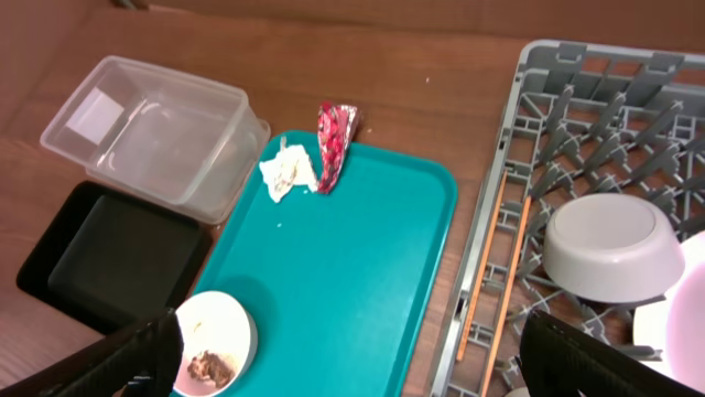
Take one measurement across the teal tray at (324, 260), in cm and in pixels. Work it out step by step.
Real size ≈ 30.4 cm
Edge pixels: (214, 248), (425, 304)
Size in pixels = √((425 - 214)² + (304 - 248)²) = 218 px
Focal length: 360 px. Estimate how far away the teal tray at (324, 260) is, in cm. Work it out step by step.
Distance = focal length × real size / size in pixels = 360 × 30.4 / 218 = 50.2 cm
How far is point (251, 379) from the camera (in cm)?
44.5
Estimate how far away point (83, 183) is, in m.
0.589
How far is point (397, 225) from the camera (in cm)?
48.2
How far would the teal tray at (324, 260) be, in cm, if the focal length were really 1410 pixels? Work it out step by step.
Distance = focal length × real size / size in pixels = 1410 × 30.4 / 218 = 196.6 cm
